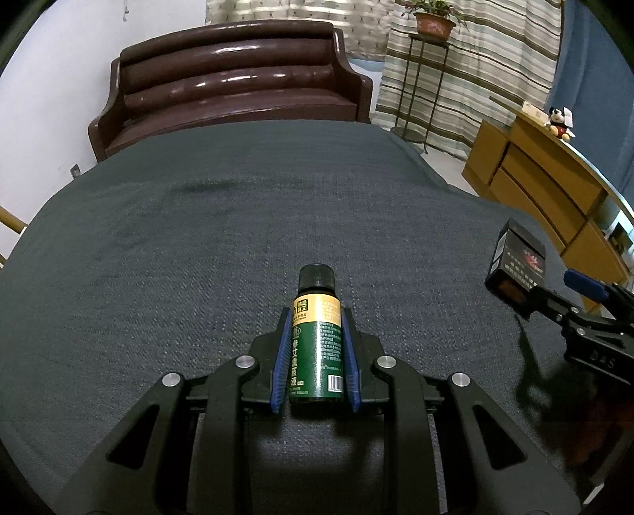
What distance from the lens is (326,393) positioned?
85mm

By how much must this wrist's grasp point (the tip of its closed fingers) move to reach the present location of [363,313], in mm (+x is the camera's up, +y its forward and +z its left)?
(0, 17, -28)

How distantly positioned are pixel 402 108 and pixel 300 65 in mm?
892

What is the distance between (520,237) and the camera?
0.17 m

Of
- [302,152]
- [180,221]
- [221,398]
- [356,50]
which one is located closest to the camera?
[221,398]

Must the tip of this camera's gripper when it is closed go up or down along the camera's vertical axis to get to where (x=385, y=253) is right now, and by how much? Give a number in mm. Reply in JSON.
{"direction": "up", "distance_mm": 37}

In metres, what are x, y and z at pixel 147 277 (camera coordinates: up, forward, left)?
(-0.015, 0.150, 0.127)

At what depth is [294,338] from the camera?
0.337ft

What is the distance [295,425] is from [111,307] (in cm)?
15.1

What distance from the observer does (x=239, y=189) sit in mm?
218

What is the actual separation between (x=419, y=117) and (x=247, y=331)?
6.843 feet

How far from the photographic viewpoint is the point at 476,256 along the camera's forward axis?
18.6 cm

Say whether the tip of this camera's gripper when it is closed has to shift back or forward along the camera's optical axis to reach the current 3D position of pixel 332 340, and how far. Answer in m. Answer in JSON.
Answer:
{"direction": "back", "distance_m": 0.031}

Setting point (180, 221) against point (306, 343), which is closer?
point (306, 343)

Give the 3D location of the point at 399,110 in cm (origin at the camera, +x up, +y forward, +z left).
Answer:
(119.8, 167.4, -66.4)

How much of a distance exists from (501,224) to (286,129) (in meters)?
0.34

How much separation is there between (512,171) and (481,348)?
4.761 ft

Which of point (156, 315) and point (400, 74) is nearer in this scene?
point (156, 315)

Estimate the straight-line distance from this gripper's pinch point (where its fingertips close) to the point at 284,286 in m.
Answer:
0.04

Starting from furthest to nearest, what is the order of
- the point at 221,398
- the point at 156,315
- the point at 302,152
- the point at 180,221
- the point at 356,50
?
the point at 356,50
the point at 302,152
the point at 180,221
the point at 156,315
the point at 221,398

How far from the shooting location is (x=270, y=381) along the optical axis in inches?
2.79

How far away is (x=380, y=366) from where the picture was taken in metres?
0.07

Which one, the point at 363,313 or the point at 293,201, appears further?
the point at 293,201

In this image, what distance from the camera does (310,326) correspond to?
10.3 centimetres

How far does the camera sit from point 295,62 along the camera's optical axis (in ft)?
4.80

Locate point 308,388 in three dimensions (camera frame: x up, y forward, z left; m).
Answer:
(-0.052, 0.087, 0.004)

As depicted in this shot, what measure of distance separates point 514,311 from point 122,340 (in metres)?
0.29
